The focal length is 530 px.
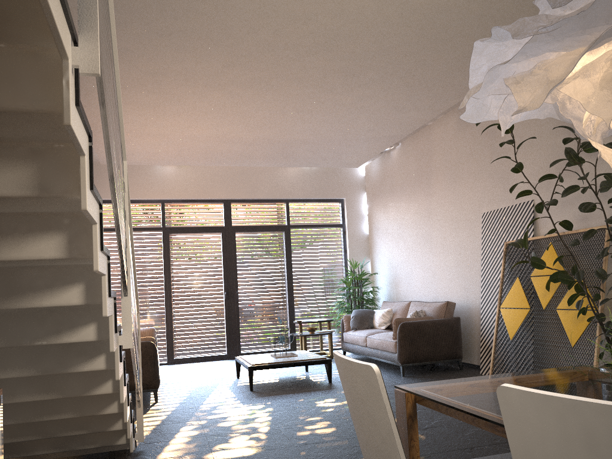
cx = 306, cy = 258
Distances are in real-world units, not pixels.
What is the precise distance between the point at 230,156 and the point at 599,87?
7.59m

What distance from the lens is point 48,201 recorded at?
169cm

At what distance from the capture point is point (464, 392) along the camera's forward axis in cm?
205

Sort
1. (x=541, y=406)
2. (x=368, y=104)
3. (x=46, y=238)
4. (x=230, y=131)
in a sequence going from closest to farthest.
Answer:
(x=541, y=406) → (x=46, y=238) → (x=368, y=104) → (x=230, y=131)

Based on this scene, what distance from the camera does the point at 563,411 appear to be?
1.00 meters

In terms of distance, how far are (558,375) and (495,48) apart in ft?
4.68

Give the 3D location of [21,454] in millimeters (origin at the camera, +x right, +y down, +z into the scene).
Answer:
(-1955, 1345, 3634)

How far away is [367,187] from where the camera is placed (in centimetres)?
1033

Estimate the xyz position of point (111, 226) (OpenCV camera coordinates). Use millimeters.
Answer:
(-3386, -554, 9210)

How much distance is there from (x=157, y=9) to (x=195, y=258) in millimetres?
5796

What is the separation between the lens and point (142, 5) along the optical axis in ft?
13.5

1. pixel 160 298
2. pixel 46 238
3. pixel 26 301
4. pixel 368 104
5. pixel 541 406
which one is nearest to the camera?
pixel 541 406

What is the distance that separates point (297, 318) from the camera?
9997 mm

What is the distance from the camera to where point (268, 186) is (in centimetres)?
985

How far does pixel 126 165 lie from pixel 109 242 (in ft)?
22.4

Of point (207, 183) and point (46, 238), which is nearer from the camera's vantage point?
point (46, 238)

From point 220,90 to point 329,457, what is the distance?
410cm

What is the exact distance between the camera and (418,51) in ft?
17.0

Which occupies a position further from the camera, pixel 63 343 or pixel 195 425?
pixel 195 425

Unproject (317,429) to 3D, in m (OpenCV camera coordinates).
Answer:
(0.09, 1.41, 4.37)

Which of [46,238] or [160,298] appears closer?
[46,238]

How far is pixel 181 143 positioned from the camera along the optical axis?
7.79m

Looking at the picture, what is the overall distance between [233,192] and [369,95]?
4040 millimetres
